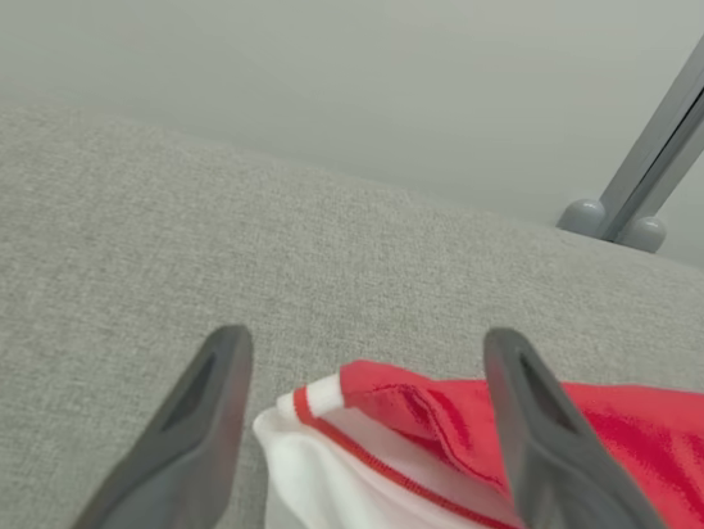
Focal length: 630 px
[request] As seen in the photo, which lies farther from the camera: the spot at (364, 164) or the spot at (350, 370)?
[reply] spot at (364, 164)
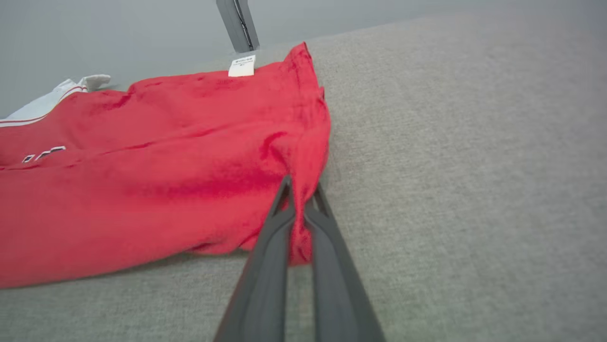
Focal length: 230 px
[request] As seen in the photo, which lies farther from the camera: the spot at (137, 204) or the spot at (527, 18)?
[reply] spot at (527, 18)
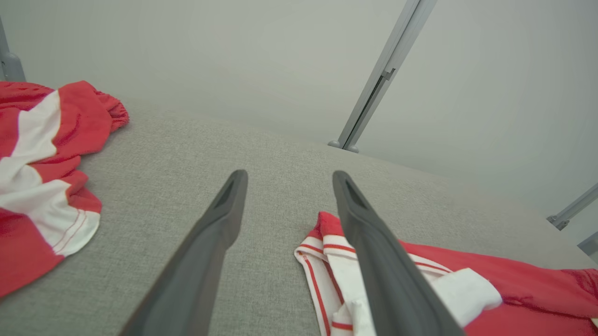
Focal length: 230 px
[request] As seen in the photo, which lies farther from the camera: the spot at (57, 157) or the spot at (183, 267)?
[reply] spot at (57, 157)
